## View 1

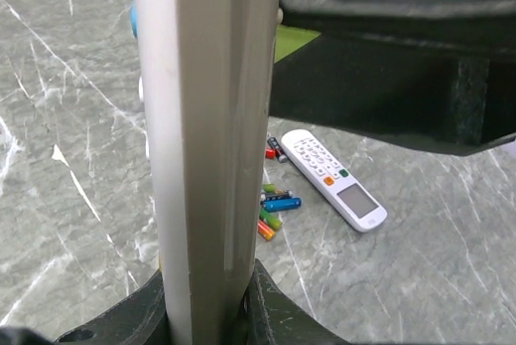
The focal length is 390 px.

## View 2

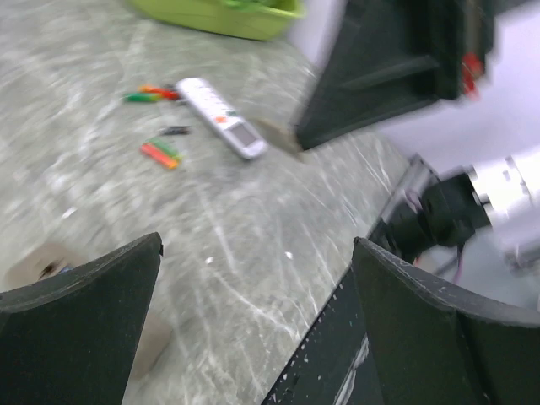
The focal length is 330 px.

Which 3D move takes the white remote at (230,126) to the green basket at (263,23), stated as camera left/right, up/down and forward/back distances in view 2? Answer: 44 mm to the right / 223 mm up / 147 mm forward
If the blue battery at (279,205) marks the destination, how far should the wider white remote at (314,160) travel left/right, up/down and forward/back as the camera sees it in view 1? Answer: 43 mm to the left / 51 mm down / 36 mm back
